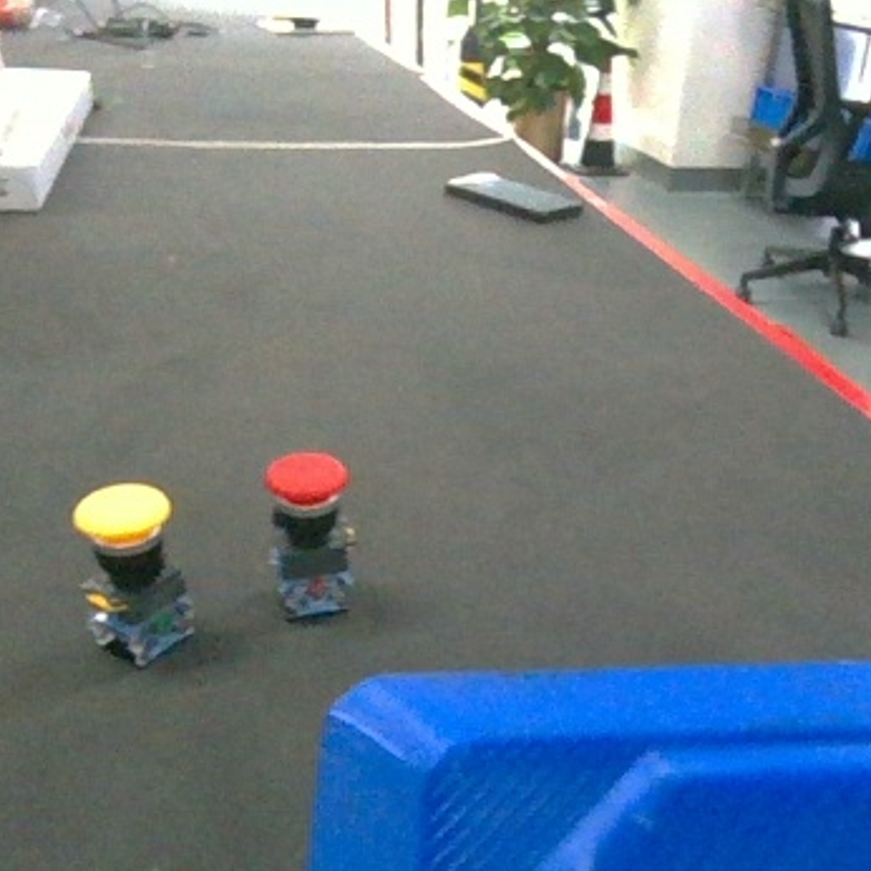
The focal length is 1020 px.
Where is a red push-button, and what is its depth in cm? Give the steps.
Position in the image: (305, 529)
Opposite edges: (305, 451), (313, 620)
Span in the image = sqrt((313 - 305)^2 + (620 - 451)^2) = 169 px
True span: about 8.6 cm
Distance from the camera = focal length * true span / span in the image = 1020 * 8.6 / 169 = 51.9 cm
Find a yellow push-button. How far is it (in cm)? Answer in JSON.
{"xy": [129, 570], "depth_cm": 45.3}
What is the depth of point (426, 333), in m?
0.87
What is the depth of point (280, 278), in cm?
94.6
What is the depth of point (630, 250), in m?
1.11
